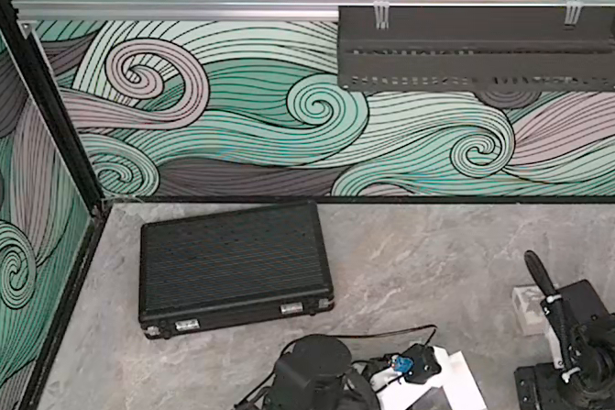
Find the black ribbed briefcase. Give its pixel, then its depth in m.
(216, 270), 1.048 m
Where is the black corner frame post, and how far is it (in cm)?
(38, 70), 104.3 cm
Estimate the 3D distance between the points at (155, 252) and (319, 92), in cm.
37.7
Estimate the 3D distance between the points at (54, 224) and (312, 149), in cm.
46.4
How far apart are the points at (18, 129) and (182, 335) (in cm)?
41.1
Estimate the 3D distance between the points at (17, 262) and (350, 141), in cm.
57.4
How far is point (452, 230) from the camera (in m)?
1.203
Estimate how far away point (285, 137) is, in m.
1.182
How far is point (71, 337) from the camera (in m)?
1.050
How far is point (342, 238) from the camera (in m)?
1.190
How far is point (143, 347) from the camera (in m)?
1.034
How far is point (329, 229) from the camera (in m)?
1.191
